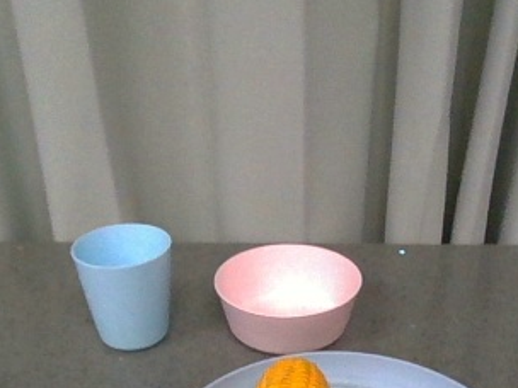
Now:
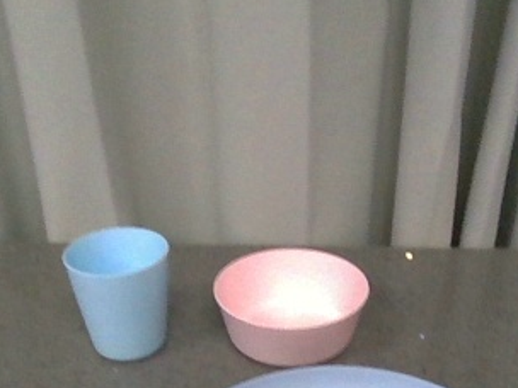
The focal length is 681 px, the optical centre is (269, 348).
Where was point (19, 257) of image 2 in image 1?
[26, 256]
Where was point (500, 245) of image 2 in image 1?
[489, 241]
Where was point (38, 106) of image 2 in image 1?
[45, 110]
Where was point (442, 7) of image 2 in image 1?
[429, 14]
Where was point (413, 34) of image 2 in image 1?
[402, 40]
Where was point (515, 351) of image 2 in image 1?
[502, 339]
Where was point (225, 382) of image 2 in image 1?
[225, 368]
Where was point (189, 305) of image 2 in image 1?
[191, 298]
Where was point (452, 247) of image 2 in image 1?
[443, 243]
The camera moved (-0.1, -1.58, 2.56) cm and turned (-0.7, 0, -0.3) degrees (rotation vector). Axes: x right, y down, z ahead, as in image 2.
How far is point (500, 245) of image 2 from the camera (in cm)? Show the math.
Same point in image 1: (489, 241)
Lens distortion: small
Corrected for the turn = (489, 241) rotated by (0.7, 0, 0.3) degrees = (490, 234)
Shift in y = 234 - 245 = -11 px
Pixels from centre = 234 - 348 = -114 px
Depth = (focal length · move down - pixels from centre · move ahead) / shift = (681 · (-1.58) - (-114) · 2.56) / (-11) = (-1075.98 - (-291.84)) / (-11) = -784.14 / (-11) = 71.3 cm
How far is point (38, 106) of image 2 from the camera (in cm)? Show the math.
Same point in image 1: (45, 110)
Lens distortion: small
Corrected for the turn = (45, 110) rotated by (0.7, 0, 0.3) degrees = (45, 99)
Shift in x = 45 - 38 = 7 px, too small to triangulate
Estimated depth ≈ 62.7 cm
